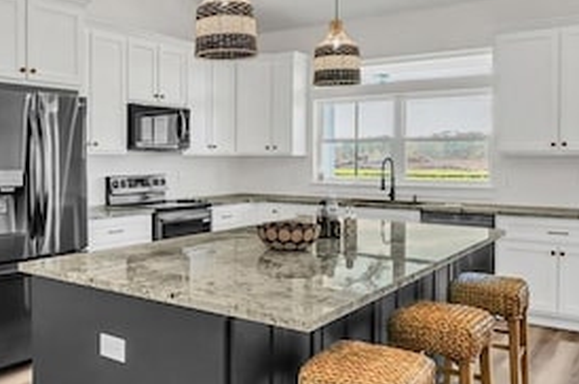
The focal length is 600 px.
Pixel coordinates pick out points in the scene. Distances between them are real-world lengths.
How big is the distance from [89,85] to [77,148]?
3.29 ft

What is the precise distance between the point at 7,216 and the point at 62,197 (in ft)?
1.35

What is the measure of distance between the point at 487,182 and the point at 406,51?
1453mm

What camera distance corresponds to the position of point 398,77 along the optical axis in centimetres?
620

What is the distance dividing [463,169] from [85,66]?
3581 millimetres

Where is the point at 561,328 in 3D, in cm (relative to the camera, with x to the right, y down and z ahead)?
(207, 105, 515)

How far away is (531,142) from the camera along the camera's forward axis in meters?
5.27

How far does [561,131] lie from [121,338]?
13.8 ft

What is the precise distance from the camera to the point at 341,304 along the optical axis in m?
1.85

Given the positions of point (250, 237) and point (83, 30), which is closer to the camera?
point (250, 237)

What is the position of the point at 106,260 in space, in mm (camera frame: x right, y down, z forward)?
(-773, 287, 2425)

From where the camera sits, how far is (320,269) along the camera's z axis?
2385mm

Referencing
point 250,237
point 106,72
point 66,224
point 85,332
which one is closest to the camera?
point 85,332

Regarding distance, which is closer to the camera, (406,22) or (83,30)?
(83,30)

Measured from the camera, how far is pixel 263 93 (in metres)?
6.34

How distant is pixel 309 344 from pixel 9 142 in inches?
92.8

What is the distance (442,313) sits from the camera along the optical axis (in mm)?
2800

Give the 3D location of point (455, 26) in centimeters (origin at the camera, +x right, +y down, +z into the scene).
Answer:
(150, -156, 582)

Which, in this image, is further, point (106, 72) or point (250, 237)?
point (106, 72)

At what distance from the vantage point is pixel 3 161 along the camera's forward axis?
11.5ft

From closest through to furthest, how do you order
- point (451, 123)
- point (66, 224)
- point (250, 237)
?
1. point (250, 237)
2. point (66, 224)
3. point (451, 123)

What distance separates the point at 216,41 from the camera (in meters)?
2.35

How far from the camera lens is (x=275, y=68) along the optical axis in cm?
630
